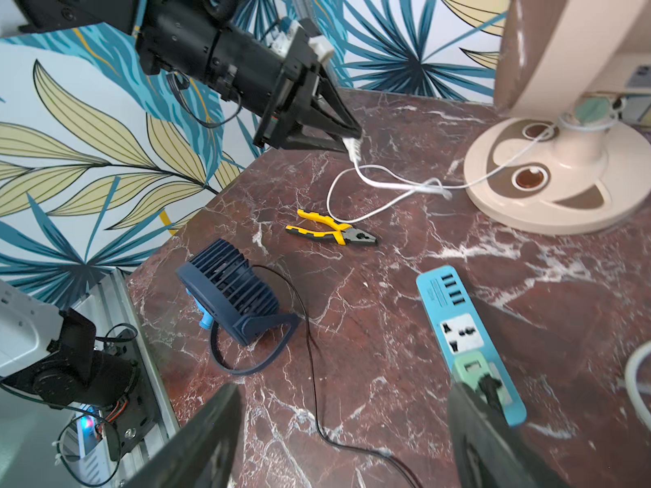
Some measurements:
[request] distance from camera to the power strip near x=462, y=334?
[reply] Roughly 28.3 cm
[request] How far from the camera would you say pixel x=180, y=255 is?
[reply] Roughly 60.9 cm
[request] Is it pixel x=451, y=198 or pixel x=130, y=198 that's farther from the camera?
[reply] Pixel x=130, y=198
